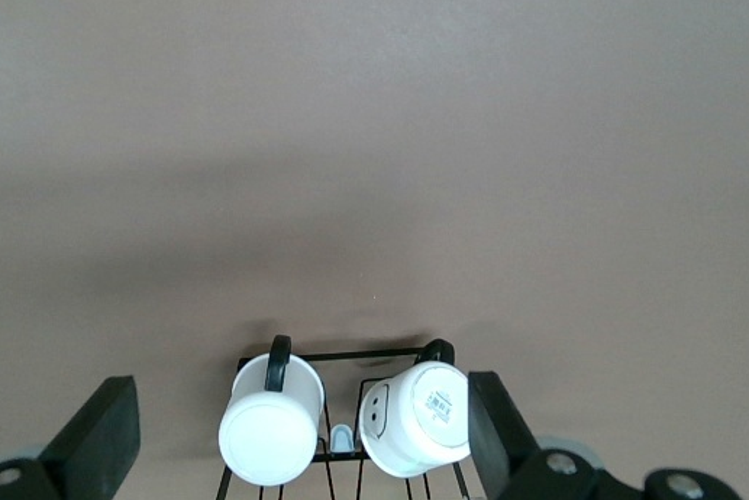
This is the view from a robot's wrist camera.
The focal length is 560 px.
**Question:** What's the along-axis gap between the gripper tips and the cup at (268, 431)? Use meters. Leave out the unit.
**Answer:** 0.300

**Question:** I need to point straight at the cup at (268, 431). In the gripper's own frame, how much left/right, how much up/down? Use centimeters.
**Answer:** 4.9 left, then 19.5 down

